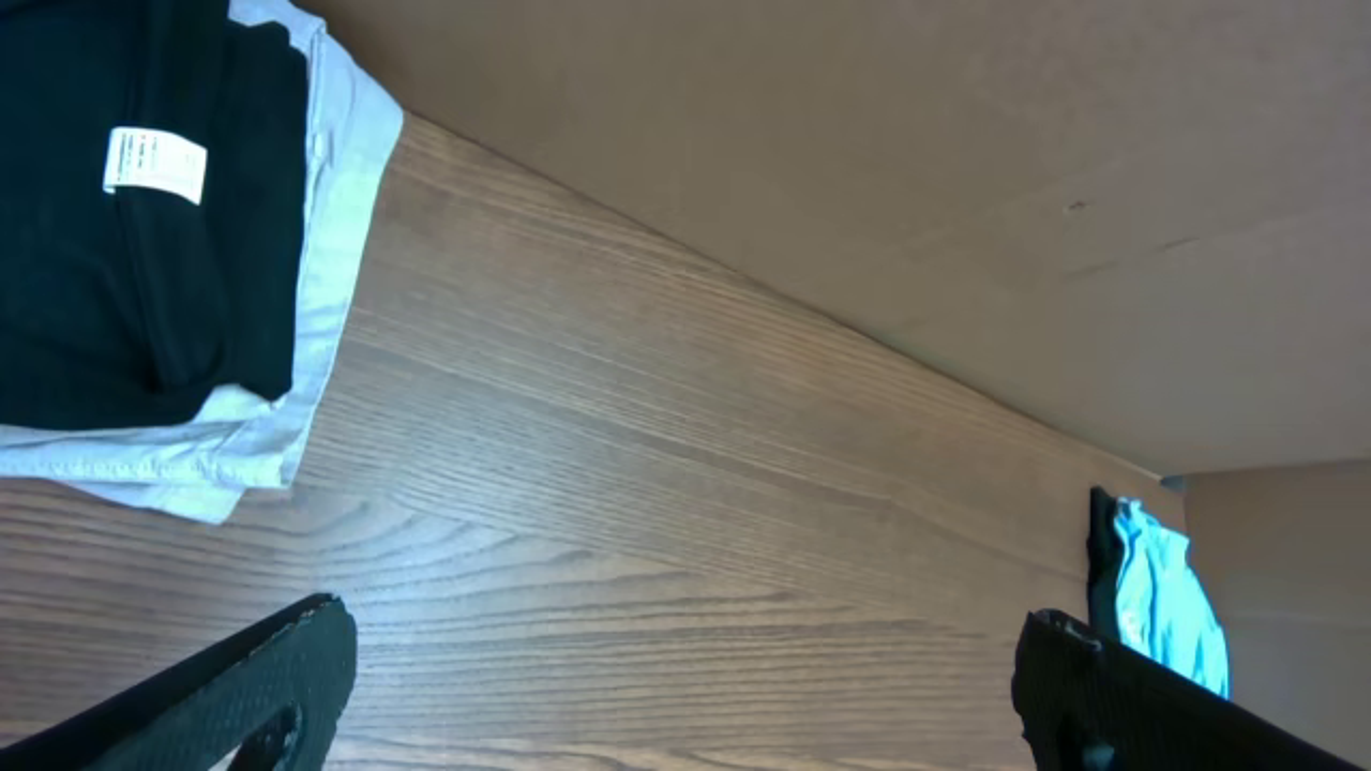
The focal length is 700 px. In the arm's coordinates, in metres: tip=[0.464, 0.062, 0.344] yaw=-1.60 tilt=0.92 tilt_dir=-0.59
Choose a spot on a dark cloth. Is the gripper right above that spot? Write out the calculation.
Dark cloth: at (144, 277)
Going straight down, the gripper lands at: (304, 595)
Gap right in the image ≈ -0.089 m
Gap up in the image ≈ 0.120 m
Image right, in the arm's axes = (cos(yaw), sin(yaw)) = (cos(-1.60), sin(-1.60)) = (-0.029, -1.000)
Image up, in the arm's axes = (-sin(yaw), cos(yaw)) = (1.000, -0.029)
Move = gap right · image right + gap up · image up = -0.089 · (-0.029, -1.000) + 0.120 · (1.000, -0.029) = (0.123, 0.086) m
Target = tip + move = (0.464, 0.062) + (0.123, 0.086) = (0.587, 0.148) m
Distance to move = √(0.123² + 0.086²) = 0.150 m
Lined up (within 0.02 m)? 0.150 ≥ 0.02, so no
